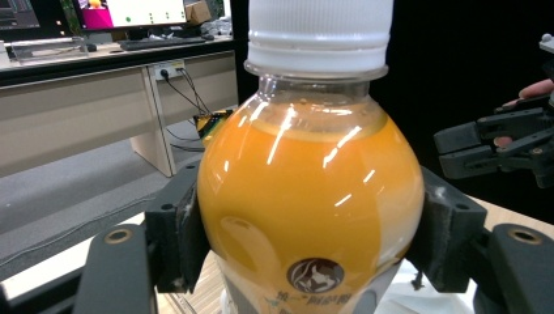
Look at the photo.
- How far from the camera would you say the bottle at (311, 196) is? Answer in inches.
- Its depth is about 2.3 inches.
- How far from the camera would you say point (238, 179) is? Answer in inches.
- Its depth is about 2.5 inches.
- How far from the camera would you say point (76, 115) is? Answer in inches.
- Its depth is about 49.8 inches.
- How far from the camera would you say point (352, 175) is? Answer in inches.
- Its depth is about 2.4 inches.
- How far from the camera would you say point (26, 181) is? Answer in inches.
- Its depth is about 67.3 inches.
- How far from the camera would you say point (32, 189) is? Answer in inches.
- Its depth is about 64.5 inches.
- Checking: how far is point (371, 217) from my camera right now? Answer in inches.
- The camera is 2.4 inches from point (371, 217).
